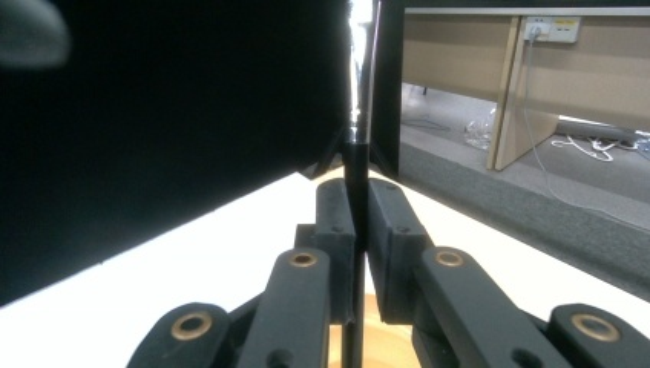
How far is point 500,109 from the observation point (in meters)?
1.507

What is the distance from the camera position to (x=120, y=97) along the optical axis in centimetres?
51.9

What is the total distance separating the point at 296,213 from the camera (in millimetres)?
386

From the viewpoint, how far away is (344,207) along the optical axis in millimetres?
86

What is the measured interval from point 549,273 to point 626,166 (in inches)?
71.23

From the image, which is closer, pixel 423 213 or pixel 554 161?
pixel 423 213

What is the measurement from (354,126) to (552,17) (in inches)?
59.70

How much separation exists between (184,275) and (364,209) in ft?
0.919

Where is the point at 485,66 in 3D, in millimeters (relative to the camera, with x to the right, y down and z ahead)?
(741, -539, 1526)

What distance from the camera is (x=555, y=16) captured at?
1.199 metres

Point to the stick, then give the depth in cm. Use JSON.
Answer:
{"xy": [354, 200], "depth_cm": 9.4}

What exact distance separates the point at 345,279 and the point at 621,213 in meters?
1.729

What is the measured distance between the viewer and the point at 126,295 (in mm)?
305

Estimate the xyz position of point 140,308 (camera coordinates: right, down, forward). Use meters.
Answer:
(-0.161, 0.110, 0.290)

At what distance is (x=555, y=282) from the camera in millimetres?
292

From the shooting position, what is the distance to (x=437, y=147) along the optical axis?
75.75 inches

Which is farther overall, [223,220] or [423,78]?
[423,78]

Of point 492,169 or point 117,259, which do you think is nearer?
point 117,259
